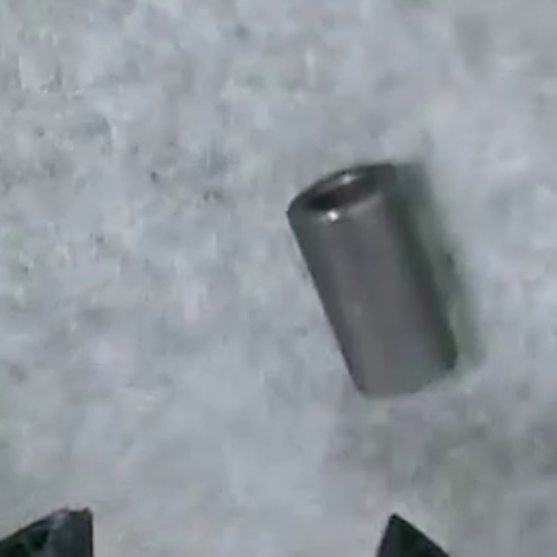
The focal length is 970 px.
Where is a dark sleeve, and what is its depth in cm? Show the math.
Pixel: (379, 278)
Endpoints: (345, 167), (431, 383)
Apparent span = √((431 - 345)² + (383 - 167)²) = 232 px
True span ≈ 3.8 cm
Distance = focal length × true span / apparent span = 970 × 3.8 / 232 = 15.9 cm
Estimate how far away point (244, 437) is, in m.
0.191
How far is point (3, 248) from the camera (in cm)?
17.9
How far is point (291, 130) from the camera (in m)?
0.159
